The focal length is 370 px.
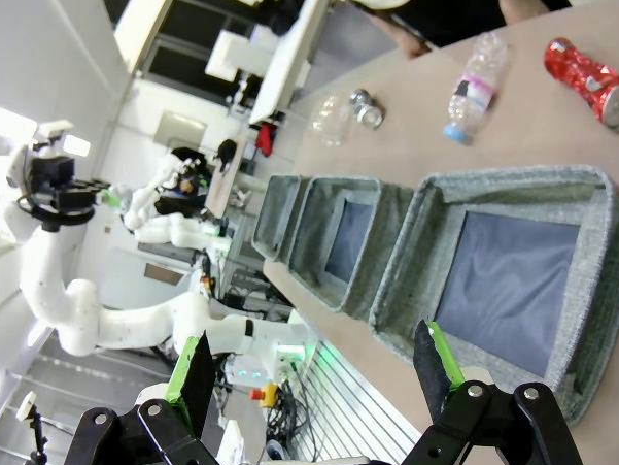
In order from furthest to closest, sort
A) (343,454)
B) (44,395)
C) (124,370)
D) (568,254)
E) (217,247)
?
1. (124,370)
2. (44,395)
3. (217,247)
4. (343,454)
5. (568,254)

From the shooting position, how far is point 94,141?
15.548ft

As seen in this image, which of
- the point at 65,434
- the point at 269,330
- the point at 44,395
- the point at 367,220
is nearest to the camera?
the point at 367,220

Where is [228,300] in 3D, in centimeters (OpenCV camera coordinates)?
(-57.6, 48.1, 259.0)

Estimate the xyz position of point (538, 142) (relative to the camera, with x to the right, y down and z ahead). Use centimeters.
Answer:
(27.7, -10.9, 38.8)

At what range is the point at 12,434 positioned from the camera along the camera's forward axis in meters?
2.265

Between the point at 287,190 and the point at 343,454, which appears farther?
the point at 287,190

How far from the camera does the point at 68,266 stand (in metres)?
4.715

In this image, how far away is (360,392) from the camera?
31.35 inches

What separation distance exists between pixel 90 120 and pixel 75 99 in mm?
811

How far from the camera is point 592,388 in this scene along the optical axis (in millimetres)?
243

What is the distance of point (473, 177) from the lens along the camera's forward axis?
0.387 m

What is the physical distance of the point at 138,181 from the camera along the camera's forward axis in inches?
217.98

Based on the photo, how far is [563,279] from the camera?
311mm

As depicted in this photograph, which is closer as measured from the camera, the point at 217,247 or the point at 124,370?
the point at 217,247

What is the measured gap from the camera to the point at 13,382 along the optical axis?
274.2 cm

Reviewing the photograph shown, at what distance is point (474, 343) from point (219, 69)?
621.4 centimetres

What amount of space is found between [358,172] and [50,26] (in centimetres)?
301.4

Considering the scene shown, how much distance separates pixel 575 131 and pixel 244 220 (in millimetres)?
2463

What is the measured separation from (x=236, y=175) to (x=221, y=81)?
416.0 centimetres

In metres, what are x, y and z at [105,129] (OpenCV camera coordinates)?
(-3.225, -1.653, 5.211)

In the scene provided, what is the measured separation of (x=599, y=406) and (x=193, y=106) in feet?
20.896

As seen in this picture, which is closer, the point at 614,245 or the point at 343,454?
the point at 614,245
